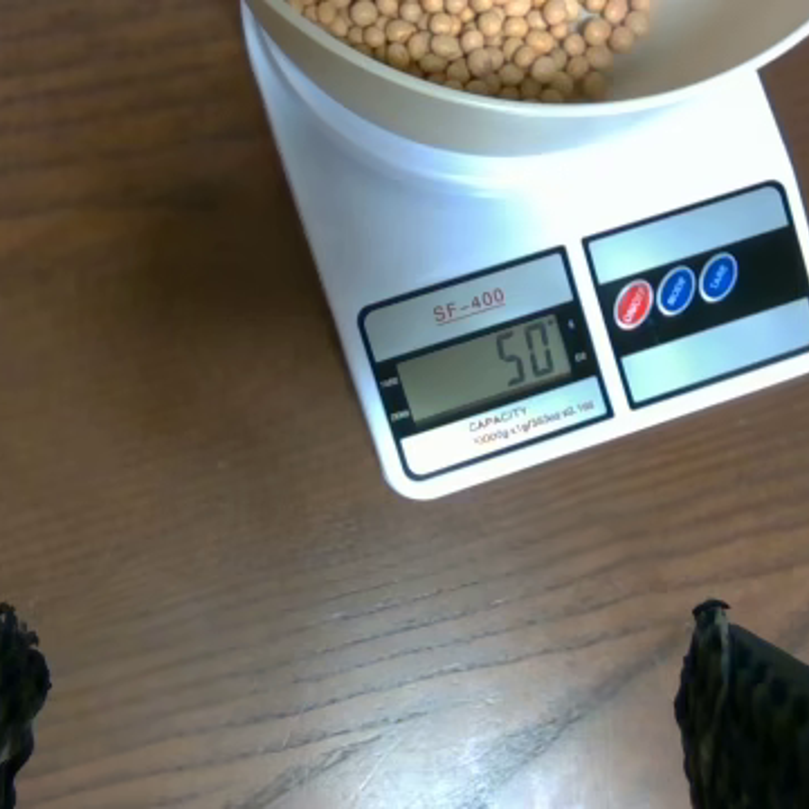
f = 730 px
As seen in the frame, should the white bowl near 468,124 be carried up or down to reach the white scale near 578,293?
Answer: down
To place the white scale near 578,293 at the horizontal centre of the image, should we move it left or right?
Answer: left
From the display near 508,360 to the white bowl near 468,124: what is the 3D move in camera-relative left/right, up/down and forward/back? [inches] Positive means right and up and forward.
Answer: (-0.9, 1.8, -2.7)
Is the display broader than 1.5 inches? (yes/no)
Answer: no
